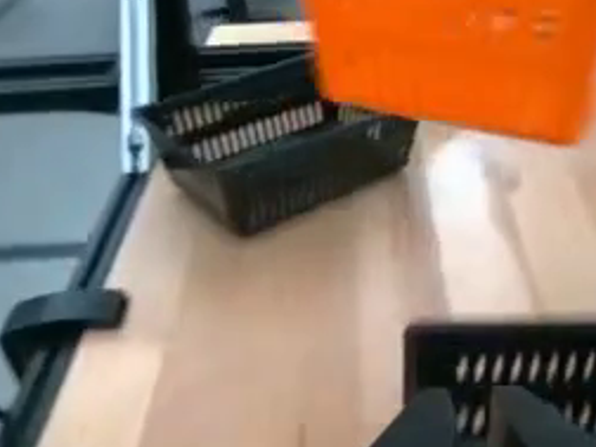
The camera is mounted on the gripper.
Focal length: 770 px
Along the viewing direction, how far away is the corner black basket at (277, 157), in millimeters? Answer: 430 millimeters
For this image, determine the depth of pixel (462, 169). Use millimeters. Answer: 490 millimeters
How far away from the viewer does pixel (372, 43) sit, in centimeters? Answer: 27.4 centimeters
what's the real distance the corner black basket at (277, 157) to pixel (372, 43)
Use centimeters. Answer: 16.2 centimeters
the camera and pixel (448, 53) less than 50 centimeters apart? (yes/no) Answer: Yes
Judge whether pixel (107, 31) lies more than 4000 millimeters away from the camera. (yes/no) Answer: No
